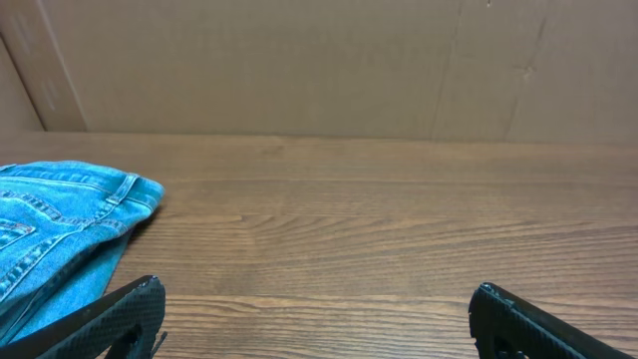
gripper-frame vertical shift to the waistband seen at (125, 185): down by 9.5cm
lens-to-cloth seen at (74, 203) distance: 33.6cm
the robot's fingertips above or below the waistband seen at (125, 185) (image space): below
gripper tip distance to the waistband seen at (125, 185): 35.1cm
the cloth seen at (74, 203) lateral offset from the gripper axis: left by 25.8cm
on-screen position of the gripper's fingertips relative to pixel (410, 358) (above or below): above
